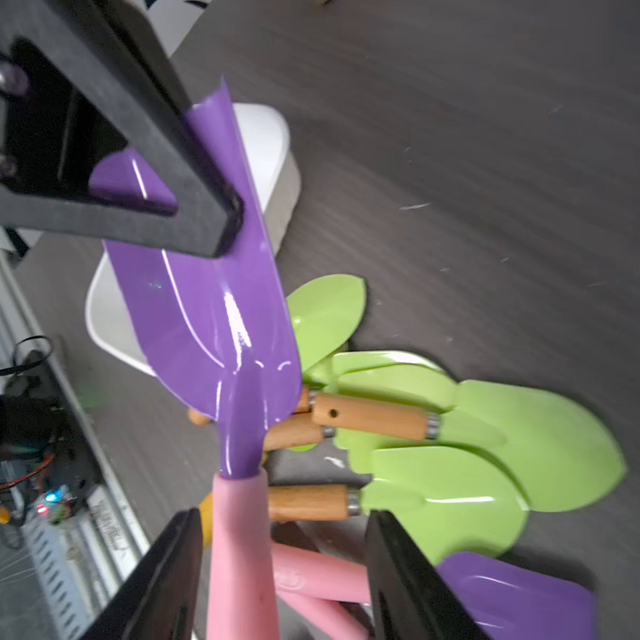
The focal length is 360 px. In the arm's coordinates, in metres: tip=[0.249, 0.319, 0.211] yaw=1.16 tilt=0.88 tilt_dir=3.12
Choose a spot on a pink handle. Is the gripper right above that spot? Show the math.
Pink handle: at (242, 503)
Where the gripper would land: (400, 483)
Gap right in the picture ≈ -0.019 m
Gap up in the picture ≈ 0.005 m (measured in the arm's xy plane; from this camera angle, the point appears below the landing spot)
Picture right, in the arm's axes = (cos(yaw), sin(yaw)) = (cos(1.16), sin(1.16)) = (0.399, 0.917)
Picture up, in the arm's axes = (-sin(yaw), cos(yaw)) = (-0.917, 0.399)
Move = gap right · picture right + gap up · picture up = -0.019 · (0.399, 0.917) + 0.005 · (-0.917, 0.399) = (-0.012, -0.015) m
Target = tip + move = (0.249, 0.319) + (-0.012, -0.015) = (0.237, 0.304) m
Distance to move = √((-0.012)² + (-0.015)²) = 0.019 m
Lined up (within 0.02 m)? 0.019 < 0.02, so yes
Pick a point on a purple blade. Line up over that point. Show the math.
Purple blade: at (210, 318)
Where the gripper would land: (400, 483)
Gap right in the picture ≈ -0.026 m
Gap up in the picture ≈ 0.056 m
Picture right, in the arm's axes = (cos(yaw), sin(yaw)) = (cos(1.16), sin(1.16)) = (0.399, 0.917)
Picture up, in the arm's axes = (-sin(yaw), cos(yaw)) = (-0.917, 0.399)
Move = gap right · picture right + gap up · picture up = -0.026 · (0.399, 0.917) + 0.056 · (-0.917, 0.399) = (-0.062, -0.001) m
Target = tip + move = (0.249, 0.319) + (-0.062, -0.001) = (0.187, 0.318) m
Distance to move = √((-0.062)² + (-0.001)²) = 0.062 m
Lined up to begin with (within 0.02 m)? 0.062 ≥ 0.02, so no
